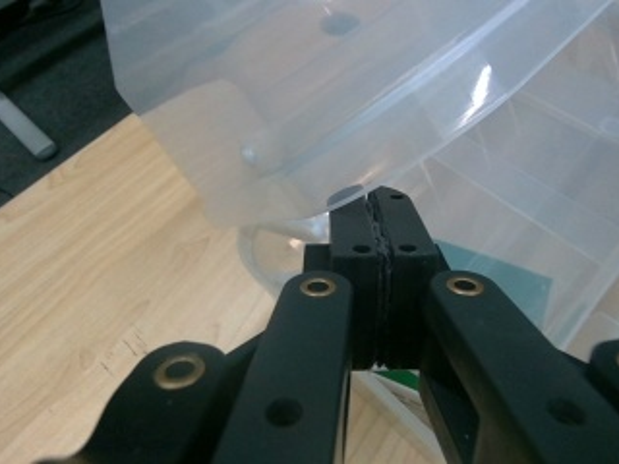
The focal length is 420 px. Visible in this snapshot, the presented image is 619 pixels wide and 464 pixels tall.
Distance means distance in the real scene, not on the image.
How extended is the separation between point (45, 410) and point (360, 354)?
30.2 cm

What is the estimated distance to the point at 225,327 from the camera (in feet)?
1.04

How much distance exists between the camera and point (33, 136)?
1.43 m

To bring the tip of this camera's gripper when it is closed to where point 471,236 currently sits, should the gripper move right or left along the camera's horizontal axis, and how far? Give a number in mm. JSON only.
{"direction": "right", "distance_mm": 116}

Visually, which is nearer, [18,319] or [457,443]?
[457,443]

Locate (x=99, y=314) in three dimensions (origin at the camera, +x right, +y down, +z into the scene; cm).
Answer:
(-16.2, 6.4, 33.6)

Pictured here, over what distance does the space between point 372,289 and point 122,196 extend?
14.25 inches

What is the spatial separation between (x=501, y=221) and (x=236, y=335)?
226mm

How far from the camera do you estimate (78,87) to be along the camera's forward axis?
5.265 ft

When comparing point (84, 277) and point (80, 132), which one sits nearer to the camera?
point (84, 277)

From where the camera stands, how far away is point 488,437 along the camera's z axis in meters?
0.06

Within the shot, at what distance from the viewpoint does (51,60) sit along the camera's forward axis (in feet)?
5.61

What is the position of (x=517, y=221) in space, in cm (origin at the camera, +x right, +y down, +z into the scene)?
(16.8, -0.9, 32.9)

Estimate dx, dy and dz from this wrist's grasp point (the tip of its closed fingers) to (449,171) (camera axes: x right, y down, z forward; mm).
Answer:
(110, -48, 251)

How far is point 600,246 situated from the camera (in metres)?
0.31

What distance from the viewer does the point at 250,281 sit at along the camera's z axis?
0.33 m

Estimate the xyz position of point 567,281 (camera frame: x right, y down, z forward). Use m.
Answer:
(0.193, 0.037, 0.300)

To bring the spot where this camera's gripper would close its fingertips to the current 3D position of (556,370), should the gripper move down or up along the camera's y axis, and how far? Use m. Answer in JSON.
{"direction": "down", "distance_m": 0.023}

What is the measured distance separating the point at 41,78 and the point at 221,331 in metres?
1.77

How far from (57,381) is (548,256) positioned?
1.232ft

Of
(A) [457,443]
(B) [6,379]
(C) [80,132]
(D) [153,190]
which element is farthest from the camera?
(C) [80,132]

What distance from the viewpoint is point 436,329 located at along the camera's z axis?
0.244 ft

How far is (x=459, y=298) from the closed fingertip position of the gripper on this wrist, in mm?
41

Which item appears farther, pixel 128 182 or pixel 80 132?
pixel 80 132

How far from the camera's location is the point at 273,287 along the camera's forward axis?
0.33m

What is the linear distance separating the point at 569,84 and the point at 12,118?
1679 mm

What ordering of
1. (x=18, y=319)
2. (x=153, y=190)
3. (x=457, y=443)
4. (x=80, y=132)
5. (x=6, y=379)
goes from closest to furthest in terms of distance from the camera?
(x=457, y=443), (x=6, y=379), (x=18, y=319), (x=153, y=190), (x=80, y=132)
